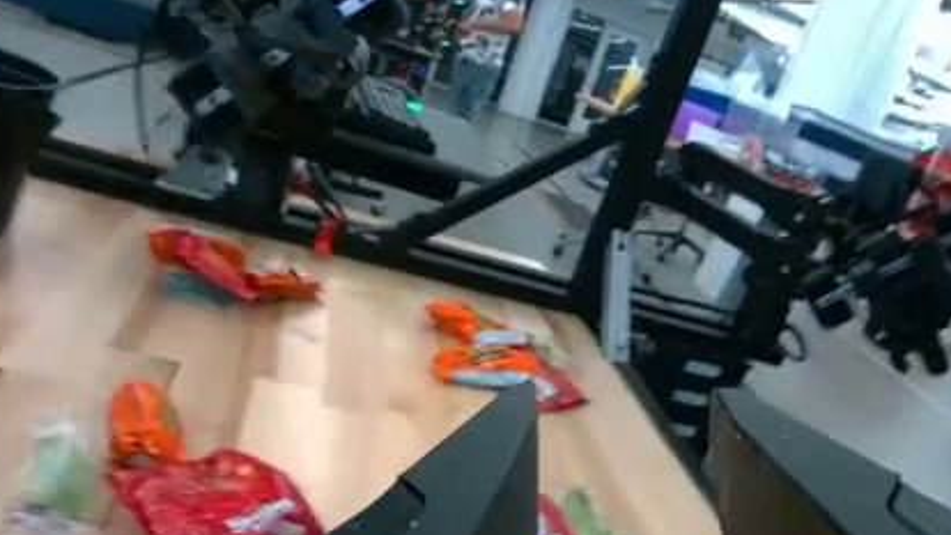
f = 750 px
For a straight-on approach to the red candy packet at (219, 508), shift the end effector 16.1 cm left and 14.6 cm down.
Only counting the approach direction, the red candy packet at (219, 508) is forward of the fingertip plane by 17.6 cm.
